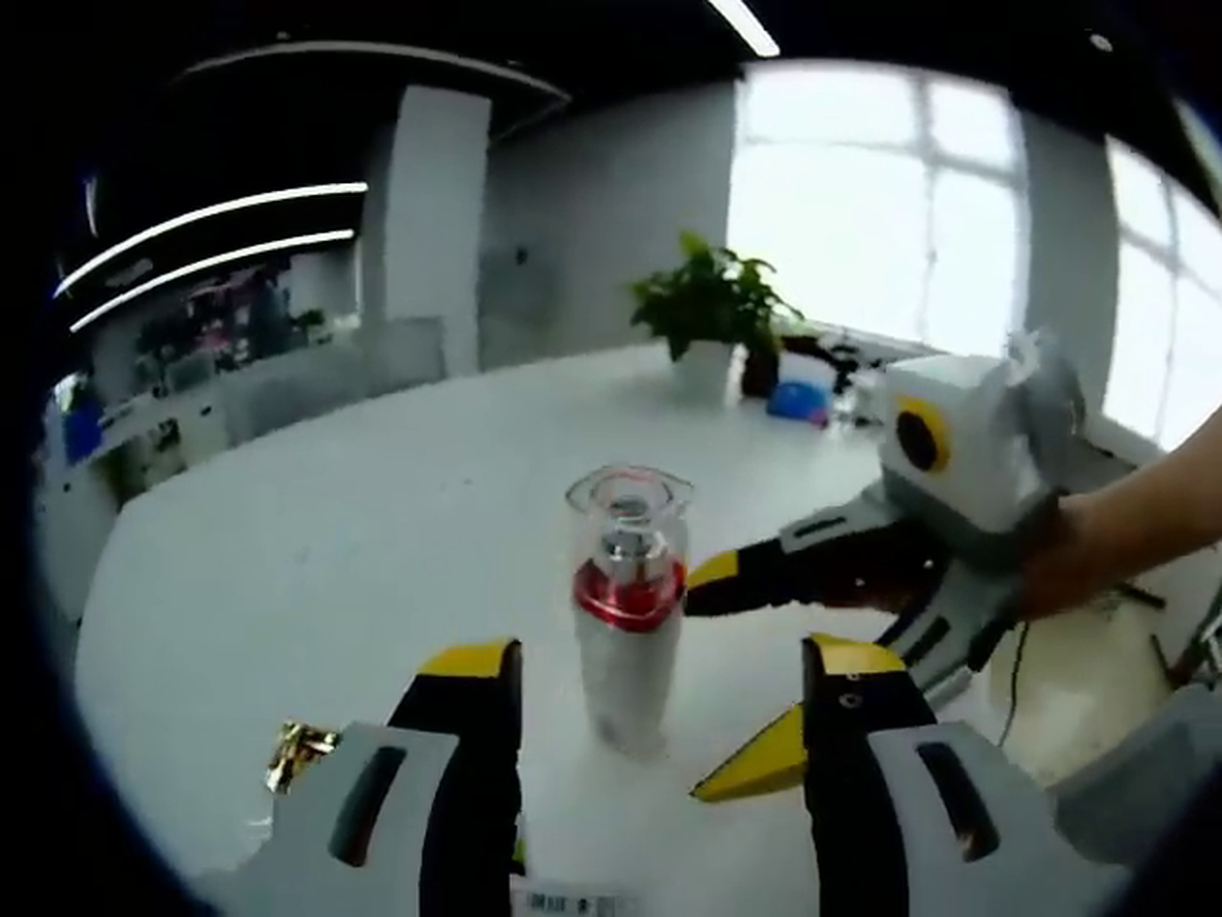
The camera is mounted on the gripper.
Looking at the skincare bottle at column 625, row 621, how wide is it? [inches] 1.6 inches.
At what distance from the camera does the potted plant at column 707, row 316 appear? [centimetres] 80.7 centimetres.
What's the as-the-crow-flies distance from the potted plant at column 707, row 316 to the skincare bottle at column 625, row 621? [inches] 30.6 inches.
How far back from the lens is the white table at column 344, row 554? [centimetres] 32.1 centimetres.
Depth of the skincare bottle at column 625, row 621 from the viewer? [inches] 5.5 inches.
